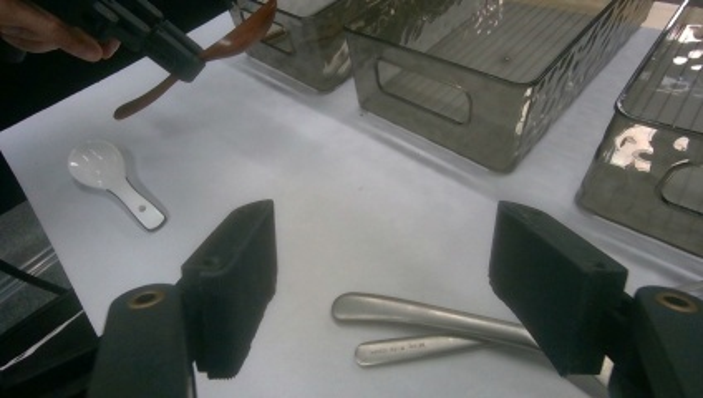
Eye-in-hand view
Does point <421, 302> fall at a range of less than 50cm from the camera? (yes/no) Yes.
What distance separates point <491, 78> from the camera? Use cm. 20.9cm.
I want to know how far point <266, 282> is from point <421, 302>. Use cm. 13.7cm.
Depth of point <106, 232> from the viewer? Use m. 0.288m.
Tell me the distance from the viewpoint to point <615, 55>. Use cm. 32.0cm.
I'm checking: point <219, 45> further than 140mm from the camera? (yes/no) Yes.
